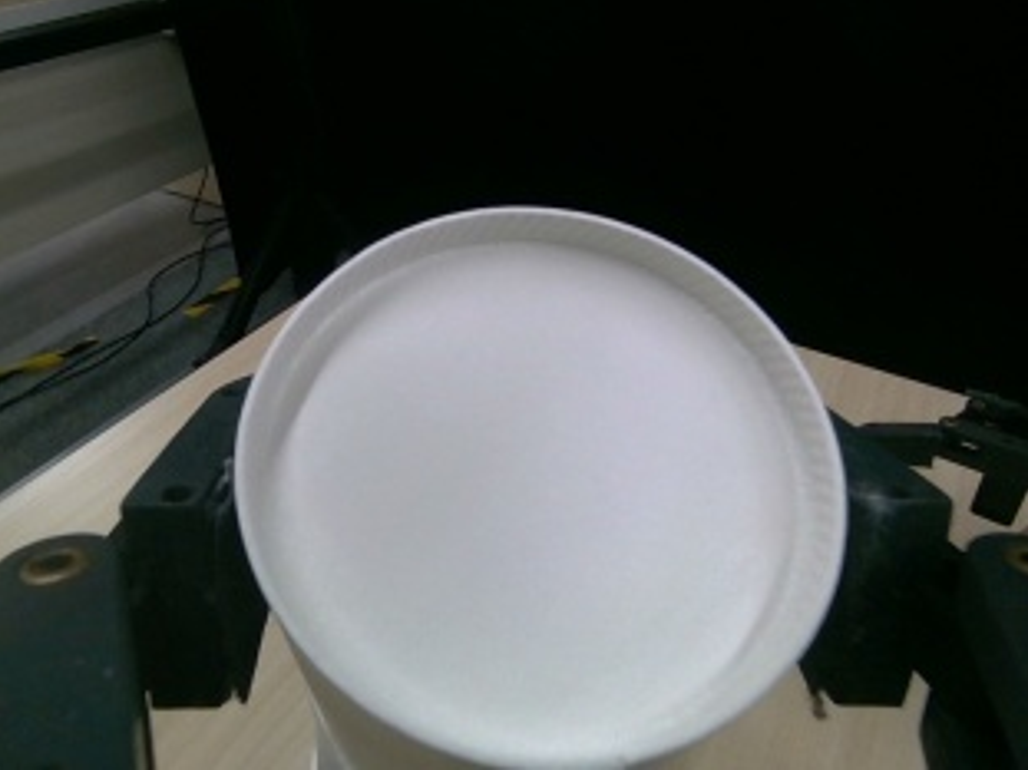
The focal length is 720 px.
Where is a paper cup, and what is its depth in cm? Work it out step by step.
Location: (543, 494)
Opposite edges: (239, 489), (841, 489)
Size in pixels = 841 - 239 = 602 px
True size ≈ 6.1 cm
Distance = focal length * true size / size in pixels = 720 * 6.1 / 602 = 7.3 cm
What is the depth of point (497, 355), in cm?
8.4
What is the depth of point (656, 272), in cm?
8.7
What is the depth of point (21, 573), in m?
0.066
